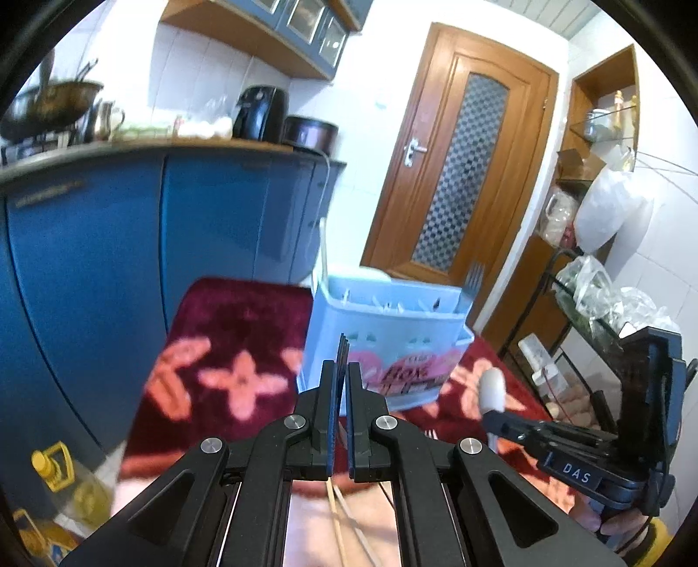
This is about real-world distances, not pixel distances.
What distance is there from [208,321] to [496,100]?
1.754 meters

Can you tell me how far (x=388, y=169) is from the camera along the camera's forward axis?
1432mm

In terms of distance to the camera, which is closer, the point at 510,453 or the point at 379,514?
the point at 379,514

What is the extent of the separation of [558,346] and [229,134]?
52.56 inches

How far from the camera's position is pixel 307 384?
0.272m

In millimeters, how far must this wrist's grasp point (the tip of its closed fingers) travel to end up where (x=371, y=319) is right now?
100

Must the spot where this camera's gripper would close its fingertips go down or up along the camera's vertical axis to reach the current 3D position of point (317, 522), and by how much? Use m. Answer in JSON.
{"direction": "down", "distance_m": 0.148}

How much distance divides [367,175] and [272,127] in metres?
0.697

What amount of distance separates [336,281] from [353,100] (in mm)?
1591

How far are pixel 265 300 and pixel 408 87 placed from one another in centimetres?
154.6

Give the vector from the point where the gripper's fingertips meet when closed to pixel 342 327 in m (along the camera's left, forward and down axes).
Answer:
(0.001, 0.096, -0.010)

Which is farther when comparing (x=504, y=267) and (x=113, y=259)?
(x=504, y=267)

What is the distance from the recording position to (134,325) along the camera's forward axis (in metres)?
0.524

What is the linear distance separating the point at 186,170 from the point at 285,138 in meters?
0.935

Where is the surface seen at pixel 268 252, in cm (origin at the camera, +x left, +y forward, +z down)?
(32.6, 111.9, -19.8)

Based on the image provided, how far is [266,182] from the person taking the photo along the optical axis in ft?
2.890

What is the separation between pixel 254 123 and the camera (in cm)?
92.1

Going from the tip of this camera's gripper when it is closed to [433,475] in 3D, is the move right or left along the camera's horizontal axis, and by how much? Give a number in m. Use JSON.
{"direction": "right", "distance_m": 0.023}

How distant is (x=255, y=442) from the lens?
0.221 feet

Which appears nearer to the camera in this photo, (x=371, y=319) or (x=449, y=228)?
(x=371, y=319)

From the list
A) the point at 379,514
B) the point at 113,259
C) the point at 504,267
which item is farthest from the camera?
the point at 504,267

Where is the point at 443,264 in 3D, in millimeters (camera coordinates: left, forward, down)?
(-622, 1588, -213)

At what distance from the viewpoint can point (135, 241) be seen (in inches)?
17.88

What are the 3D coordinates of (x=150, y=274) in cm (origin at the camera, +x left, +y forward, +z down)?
(47.4, 53.7, -5.7)

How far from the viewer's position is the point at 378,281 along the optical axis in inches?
11.16

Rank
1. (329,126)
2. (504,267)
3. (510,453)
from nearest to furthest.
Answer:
(510,453)
(329,126)
(504,267)

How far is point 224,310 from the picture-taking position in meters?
0.390
